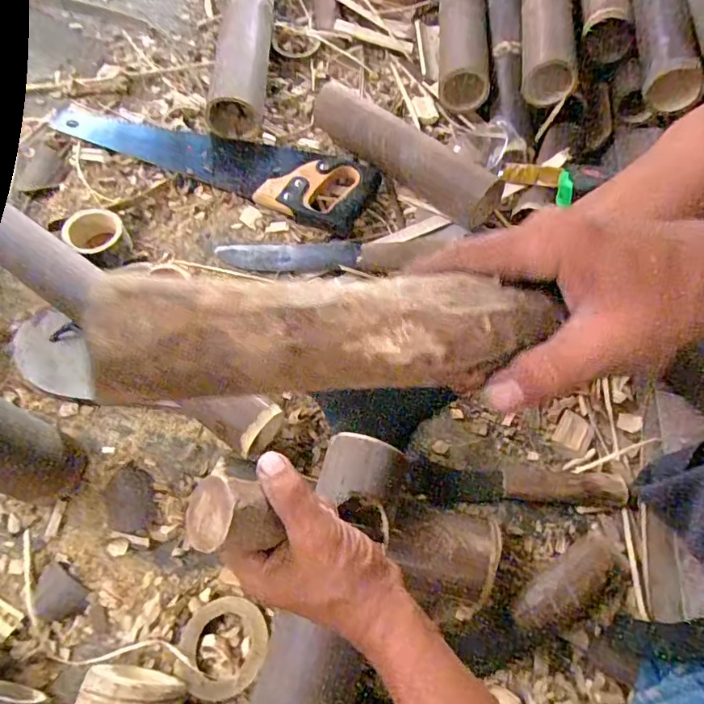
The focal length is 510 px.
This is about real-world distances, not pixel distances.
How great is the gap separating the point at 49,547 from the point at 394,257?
476 mm

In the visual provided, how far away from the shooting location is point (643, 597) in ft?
1.636

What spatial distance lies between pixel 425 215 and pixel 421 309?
0.512 metres

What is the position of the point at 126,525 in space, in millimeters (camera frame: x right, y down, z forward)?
(-221, 170, 503)

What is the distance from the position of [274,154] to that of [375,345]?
58.4 centimetres

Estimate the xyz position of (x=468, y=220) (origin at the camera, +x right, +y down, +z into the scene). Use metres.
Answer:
(0.148, -0.168, 0.653)

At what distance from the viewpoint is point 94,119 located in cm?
71.6

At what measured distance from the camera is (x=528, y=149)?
715 mm

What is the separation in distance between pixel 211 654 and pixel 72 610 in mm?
135

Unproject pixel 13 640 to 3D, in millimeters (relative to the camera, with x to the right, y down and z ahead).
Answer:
(-301, 256, 456)

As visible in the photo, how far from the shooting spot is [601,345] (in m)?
0.214

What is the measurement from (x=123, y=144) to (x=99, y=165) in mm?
46

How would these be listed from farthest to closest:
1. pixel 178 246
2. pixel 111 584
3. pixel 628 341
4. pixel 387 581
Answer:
1. pixel 178 246
2. pixel 111 584
3. pixel 387 581
4. pixel 628 341

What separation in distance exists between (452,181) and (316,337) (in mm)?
508

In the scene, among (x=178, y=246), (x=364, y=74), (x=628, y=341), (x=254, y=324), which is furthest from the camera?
(x=364, y=74)

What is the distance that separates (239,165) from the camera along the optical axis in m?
0.701

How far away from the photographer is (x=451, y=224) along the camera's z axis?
0.663 meters

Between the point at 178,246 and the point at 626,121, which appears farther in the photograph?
the point at 626,121

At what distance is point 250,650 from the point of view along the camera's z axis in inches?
18.59

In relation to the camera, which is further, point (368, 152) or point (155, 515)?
point (368, 152)

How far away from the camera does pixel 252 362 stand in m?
0.191

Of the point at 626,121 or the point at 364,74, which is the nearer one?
the point at 626,121

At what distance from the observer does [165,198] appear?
0.675 metres
